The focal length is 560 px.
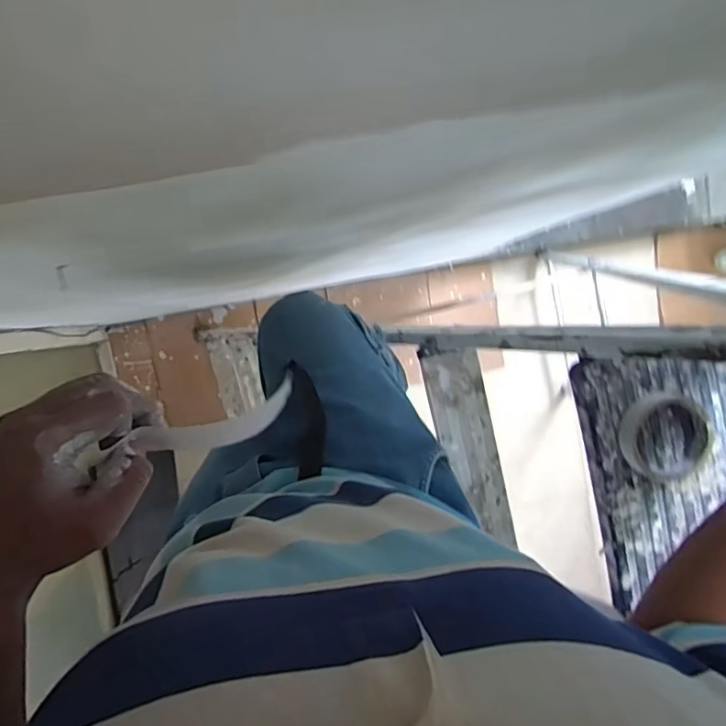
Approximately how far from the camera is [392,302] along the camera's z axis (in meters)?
2.136

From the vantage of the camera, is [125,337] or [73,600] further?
[125,337]

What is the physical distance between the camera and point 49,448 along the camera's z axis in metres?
0.282

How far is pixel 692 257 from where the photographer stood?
7.916 feet

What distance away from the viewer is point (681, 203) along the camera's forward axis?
2141 mm

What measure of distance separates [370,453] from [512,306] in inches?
72.20

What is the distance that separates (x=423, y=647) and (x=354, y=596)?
0.057 meters

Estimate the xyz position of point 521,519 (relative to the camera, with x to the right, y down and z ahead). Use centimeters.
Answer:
(63.9, 63.2, 225.8)

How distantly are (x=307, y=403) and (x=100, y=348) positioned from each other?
1577 mm

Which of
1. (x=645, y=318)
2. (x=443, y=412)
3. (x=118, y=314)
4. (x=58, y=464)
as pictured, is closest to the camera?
(x=58, y=464)

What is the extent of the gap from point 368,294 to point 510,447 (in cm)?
84.7

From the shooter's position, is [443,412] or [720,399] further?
[443,412]

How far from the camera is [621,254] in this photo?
2.160 metres

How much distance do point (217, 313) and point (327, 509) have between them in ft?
5.549

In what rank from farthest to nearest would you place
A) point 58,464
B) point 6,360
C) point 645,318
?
point 6,360, point 645,318, point 58,464

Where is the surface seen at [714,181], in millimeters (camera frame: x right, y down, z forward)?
(1249, -643, 1985)

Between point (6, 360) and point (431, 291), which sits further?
point (431, 291)

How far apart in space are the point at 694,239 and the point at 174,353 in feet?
7.015

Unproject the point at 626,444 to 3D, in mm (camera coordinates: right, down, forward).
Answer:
(278, 86, 590)

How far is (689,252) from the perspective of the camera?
7.829ft

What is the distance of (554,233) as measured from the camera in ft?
6.851

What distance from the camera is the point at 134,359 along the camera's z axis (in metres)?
1.988

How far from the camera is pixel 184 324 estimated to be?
201.7cm
